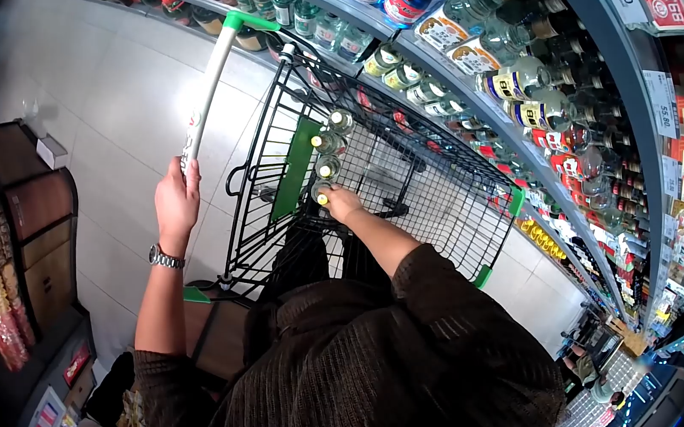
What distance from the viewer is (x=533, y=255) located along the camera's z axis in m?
2.208

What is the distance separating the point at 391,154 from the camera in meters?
0.983

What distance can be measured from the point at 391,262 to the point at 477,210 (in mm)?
636

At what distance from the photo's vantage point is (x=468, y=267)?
882mm

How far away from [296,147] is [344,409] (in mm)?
560

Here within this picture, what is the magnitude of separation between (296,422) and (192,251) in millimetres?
1970

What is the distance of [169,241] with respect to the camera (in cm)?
32.9

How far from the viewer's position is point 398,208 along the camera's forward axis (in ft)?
3.399

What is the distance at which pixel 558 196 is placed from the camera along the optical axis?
60.8 centimetres

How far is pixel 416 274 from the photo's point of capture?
35.7 centimetres

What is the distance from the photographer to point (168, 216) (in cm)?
33.3

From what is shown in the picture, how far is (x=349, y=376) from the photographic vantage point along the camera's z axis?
9.01 inches

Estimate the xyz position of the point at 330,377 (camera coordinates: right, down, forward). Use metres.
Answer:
(-0.014, 0.176, 0.239)

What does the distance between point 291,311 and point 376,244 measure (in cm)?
21.7

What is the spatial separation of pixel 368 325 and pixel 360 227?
0.293m

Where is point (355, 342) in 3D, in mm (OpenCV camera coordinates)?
(15, 153, 282)

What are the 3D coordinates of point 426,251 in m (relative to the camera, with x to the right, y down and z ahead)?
(0.135, 0.062, 0.402)
